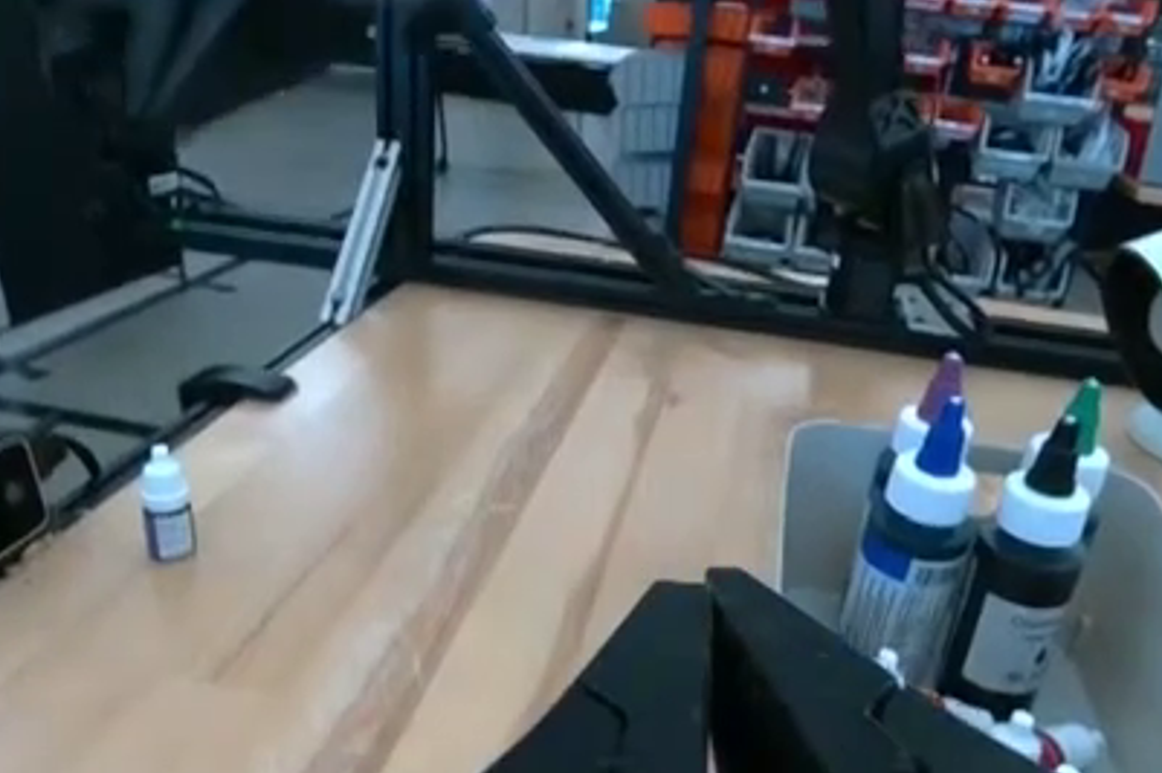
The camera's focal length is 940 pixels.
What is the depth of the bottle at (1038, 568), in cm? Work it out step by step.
Physical size ≈ 3.2 cm
Opposite edges: (977, 547), (1075, 581)
Apparent size = sqrt((1075 - 977)^2 + (581 - 547)^2) = 104 px
Depth = focal length * physical size / apparent size = 940 * 3.2 / 104 = 28.9 cm
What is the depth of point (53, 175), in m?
2.536
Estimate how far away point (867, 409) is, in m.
0.604
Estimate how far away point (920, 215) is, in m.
0.677
